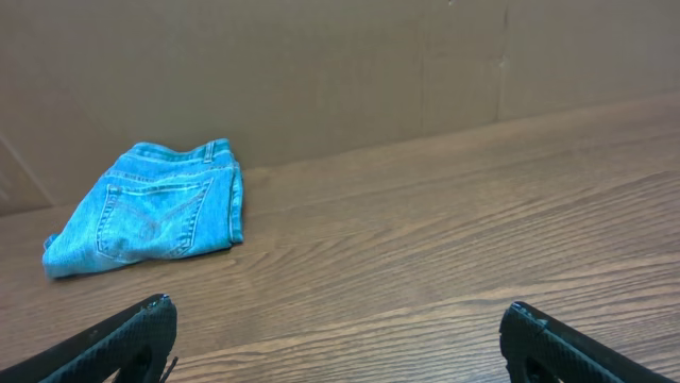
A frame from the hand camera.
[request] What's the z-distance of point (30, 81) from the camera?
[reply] Point (30, 81) lies at roughly 494 mm from the camera.
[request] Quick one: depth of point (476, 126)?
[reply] Looking through the camera, point (476, 126) is about 642 mm away.
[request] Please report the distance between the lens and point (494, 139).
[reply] The camera sees point (494, 139) at a depth of 580 mm.
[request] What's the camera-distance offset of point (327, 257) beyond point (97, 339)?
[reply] The front-to-back separation from point (97, 339) back to point (327, 257) is 313 mm.
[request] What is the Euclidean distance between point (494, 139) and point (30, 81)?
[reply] Measured point to point, point (494, 139) and point (30, 81) are 718 mm apart.
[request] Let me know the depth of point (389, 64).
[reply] The distance between the lens and point (389, 64) is 560 mm.
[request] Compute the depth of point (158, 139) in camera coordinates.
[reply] Point (158, 139) has a depth from the camera of 567 mm.
